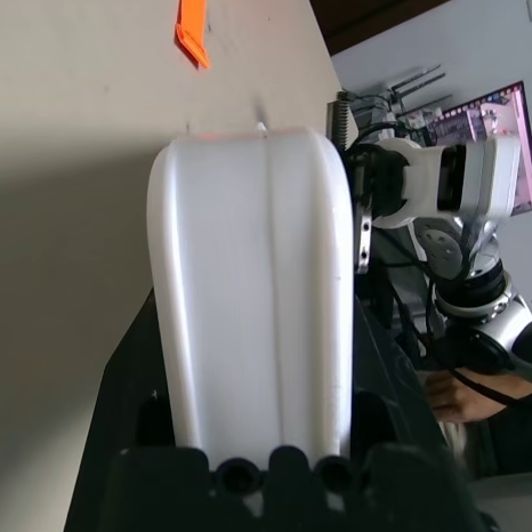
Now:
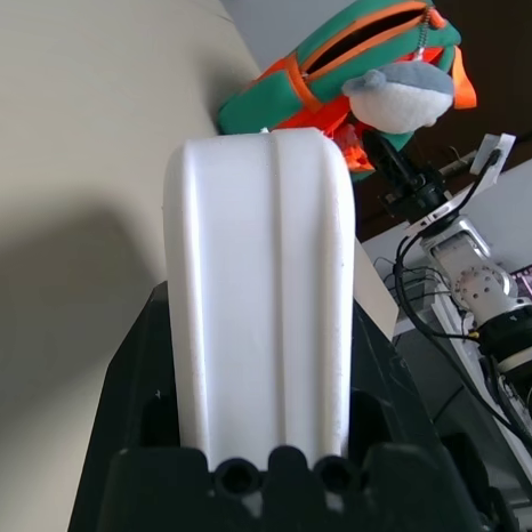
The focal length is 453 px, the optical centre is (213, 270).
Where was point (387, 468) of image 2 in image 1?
on the gripper
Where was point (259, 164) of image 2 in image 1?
moved
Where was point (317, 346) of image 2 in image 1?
moved
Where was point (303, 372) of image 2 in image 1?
moved
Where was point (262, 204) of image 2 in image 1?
moved
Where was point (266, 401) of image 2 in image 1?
moved
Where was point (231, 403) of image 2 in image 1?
moved
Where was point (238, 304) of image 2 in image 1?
moved
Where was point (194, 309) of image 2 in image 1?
moved
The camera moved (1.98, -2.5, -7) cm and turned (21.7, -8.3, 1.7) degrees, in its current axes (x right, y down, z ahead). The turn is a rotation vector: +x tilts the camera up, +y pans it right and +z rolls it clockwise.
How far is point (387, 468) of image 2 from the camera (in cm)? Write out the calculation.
In image 1: it moves with the camera, so can't triangulate
Estimated depth ≈ 6.3 cm
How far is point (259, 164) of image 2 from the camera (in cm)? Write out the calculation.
In image 1: it moved, so can't triangulate
Estimated depth ≈ 7.0 cm
